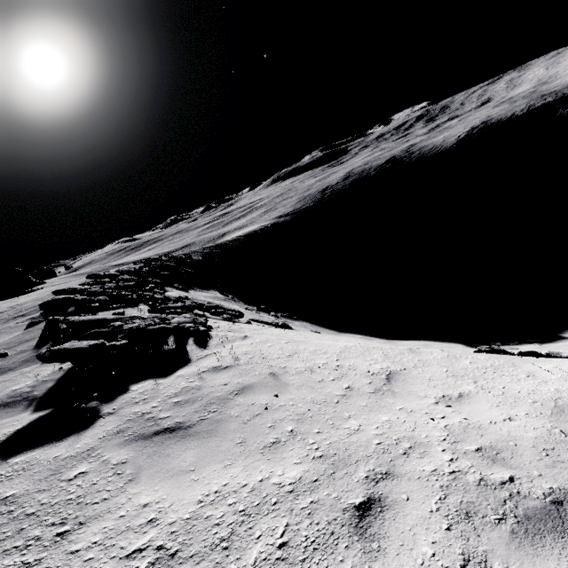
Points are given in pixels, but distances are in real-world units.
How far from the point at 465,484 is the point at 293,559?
1.56 metres

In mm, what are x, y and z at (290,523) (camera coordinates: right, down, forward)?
(53, 1900, 2256)

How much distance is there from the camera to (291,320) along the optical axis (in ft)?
81.7

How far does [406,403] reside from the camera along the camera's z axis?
415 centimetres

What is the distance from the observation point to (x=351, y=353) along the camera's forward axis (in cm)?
614

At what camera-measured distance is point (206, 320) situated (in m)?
11.2

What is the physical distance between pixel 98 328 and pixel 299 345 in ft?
18.2

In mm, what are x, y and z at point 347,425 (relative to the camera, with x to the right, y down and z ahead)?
(832, 1856, 3725)

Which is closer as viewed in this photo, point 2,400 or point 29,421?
point 29,421

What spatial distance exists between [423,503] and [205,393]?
360 cm

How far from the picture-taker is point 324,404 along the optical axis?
4289 millimetres

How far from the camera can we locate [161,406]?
457cm

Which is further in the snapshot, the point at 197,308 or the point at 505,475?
the point at 197,308

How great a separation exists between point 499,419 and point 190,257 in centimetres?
4068

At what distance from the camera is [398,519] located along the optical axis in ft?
7.05

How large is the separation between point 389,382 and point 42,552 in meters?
4.53

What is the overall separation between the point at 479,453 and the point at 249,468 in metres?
2.33

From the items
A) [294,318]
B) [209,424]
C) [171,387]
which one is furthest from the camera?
[294,318]

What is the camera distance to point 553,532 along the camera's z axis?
1.88 metres

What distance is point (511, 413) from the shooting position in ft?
11.4

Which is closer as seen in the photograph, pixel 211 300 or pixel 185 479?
pixel 185 479

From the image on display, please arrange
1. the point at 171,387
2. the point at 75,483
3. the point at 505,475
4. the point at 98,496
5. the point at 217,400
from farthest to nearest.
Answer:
1. the point at 171,387
2. the point at 217,400
3. the point at 75,483
4. the point at 98,496
5. the point at 505,475

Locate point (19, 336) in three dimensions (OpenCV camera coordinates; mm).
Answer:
(-10166, 2026, 10898)
